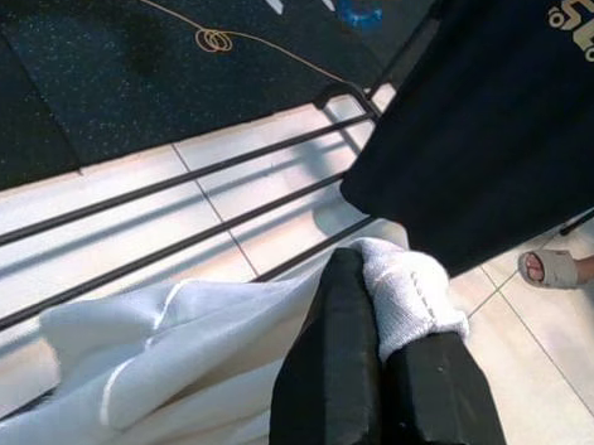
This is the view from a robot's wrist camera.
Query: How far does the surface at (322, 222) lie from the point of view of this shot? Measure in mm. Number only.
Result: 1109
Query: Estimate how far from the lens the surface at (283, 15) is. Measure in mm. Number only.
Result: 1365
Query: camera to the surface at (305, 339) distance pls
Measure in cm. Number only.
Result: 7.7
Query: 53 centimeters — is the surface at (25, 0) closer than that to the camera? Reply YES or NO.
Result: NO.
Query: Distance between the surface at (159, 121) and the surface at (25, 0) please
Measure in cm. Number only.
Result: 33.9
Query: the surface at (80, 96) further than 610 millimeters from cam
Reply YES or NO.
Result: YES.
